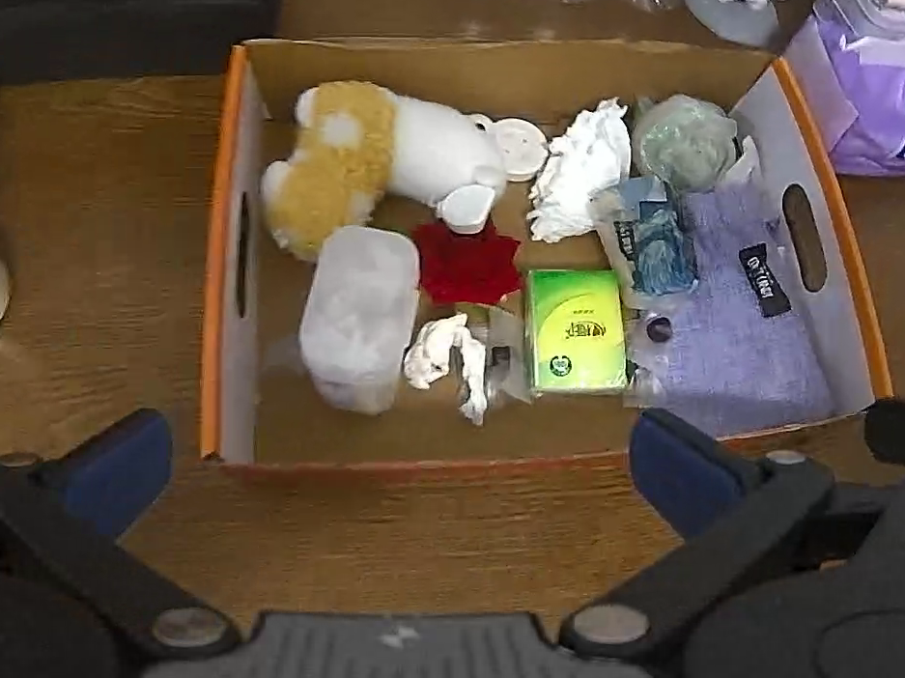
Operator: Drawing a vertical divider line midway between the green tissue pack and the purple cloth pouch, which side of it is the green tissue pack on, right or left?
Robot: Left.
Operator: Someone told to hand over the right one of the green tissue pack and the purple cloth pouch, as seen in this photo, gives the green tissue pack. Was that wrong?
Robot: Yes.
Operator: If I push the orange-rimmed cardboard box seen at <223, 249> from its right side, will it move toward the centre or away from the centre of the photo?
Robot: Away from the centre.
